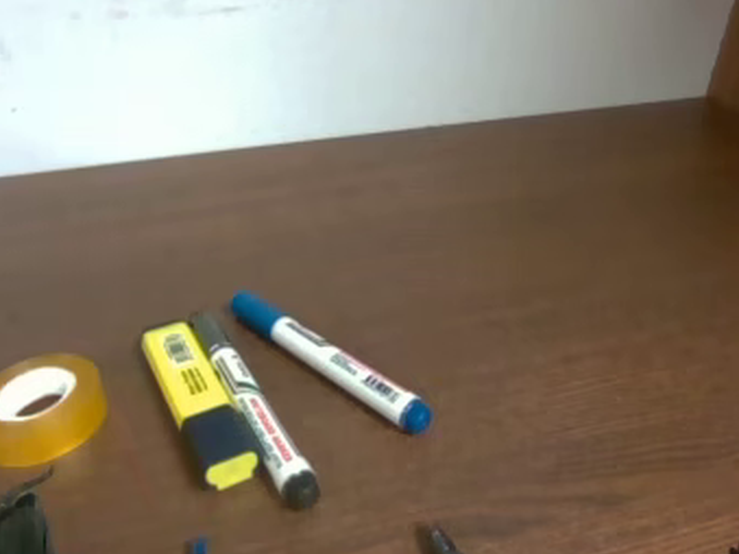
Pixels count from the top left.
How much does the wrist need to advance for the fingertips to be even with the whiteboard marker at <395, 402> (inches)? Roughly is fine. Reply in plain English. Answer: The approach depth from the fingertips to the whiteboard marker at <395, 402> is about 8 inches.
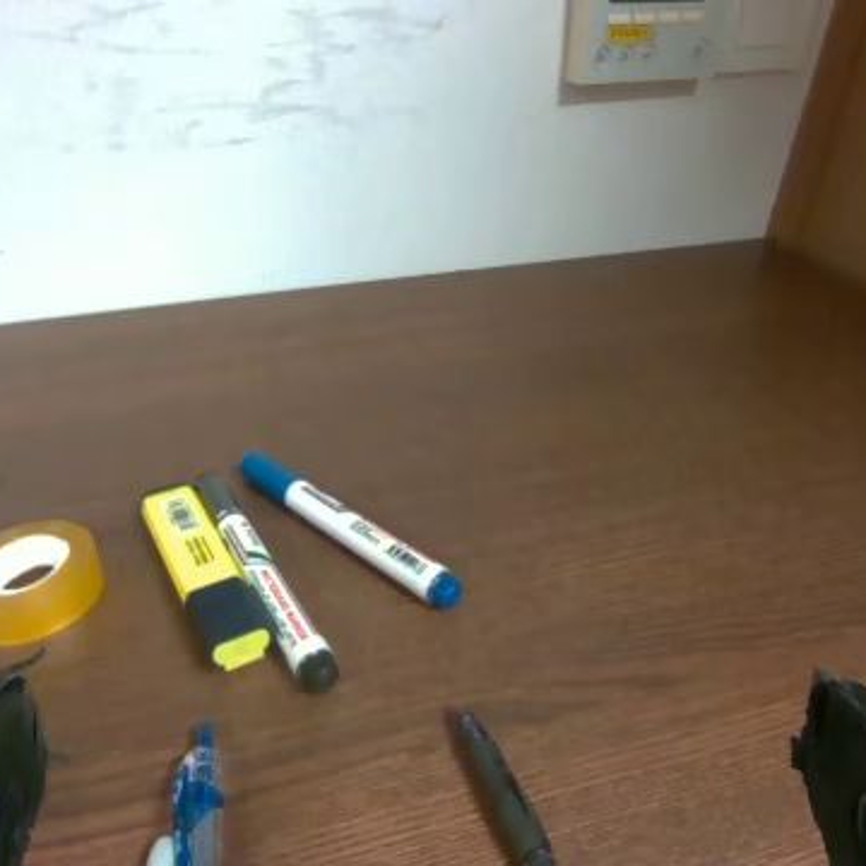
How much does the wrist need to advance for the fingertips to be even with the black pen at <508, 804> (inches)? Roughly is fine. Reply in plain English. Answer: The approach depth from the fingertips to the black pen at <508, 804> is about 4 inches.
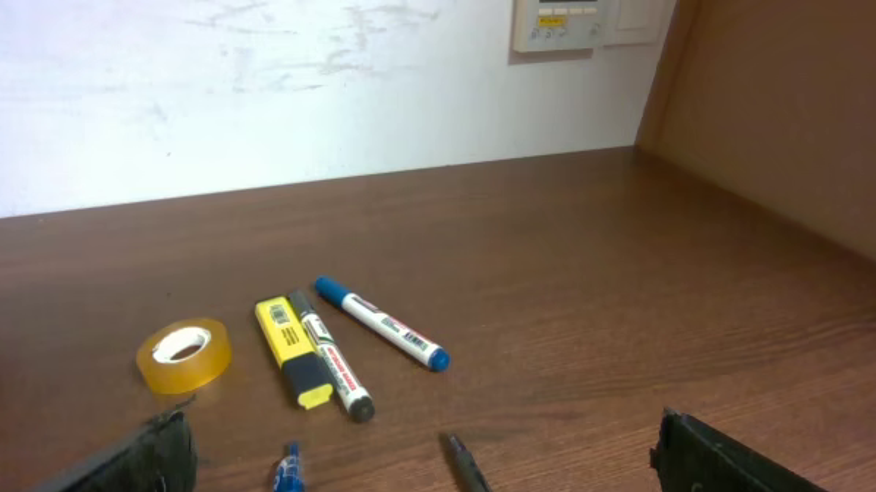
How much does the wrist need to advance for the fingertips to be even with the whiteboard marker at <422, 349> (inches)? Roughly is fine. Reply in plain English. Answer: The approach depth from the fingertips to the whiteboard marker at <422, 349> is about 8 inches.
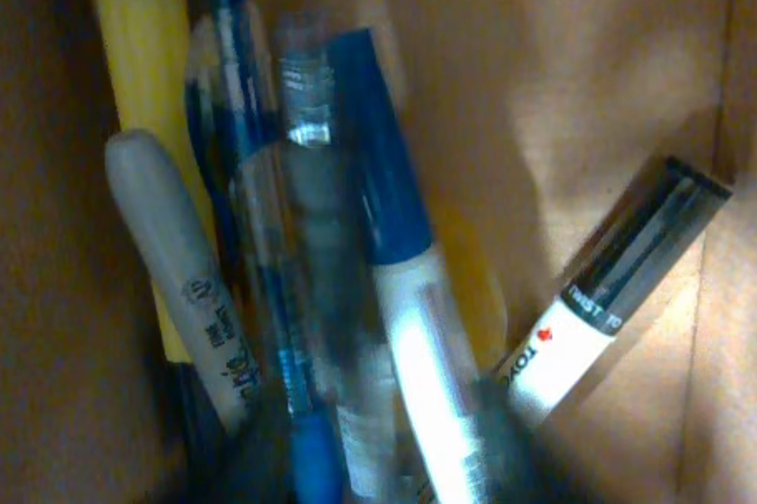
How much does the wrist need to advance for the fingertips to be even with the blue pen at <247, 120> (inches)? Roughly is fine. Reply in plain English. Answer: The approach depth from the fingertips to the blue pen at <247, 120> is about 1 inch.
